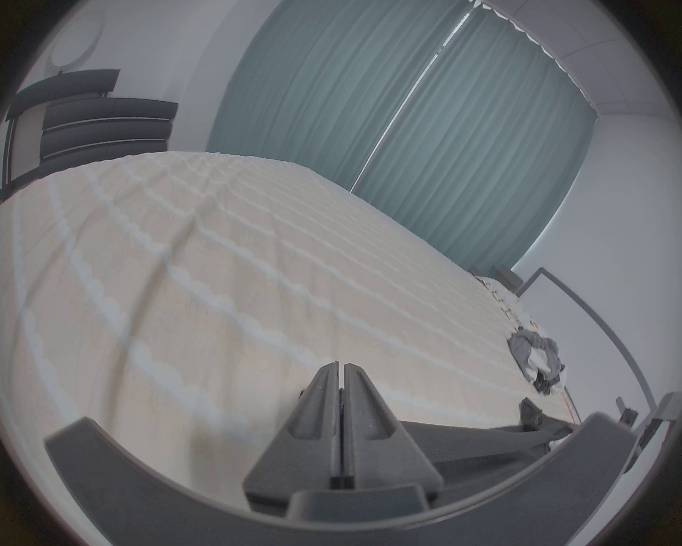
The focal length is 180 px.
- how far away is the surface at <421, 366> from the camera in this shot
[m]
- 0.220 meters
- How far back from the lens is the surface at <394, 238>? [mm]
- 722 millimeters
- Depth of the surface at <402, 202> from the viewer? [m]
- 1.420 meters
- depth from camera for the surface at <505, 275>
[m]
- 1.359 meters
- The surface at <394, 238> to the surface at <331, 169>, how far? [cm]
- 104.0 centimeters
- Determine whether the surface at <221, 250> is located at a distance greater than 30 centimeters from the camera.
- no
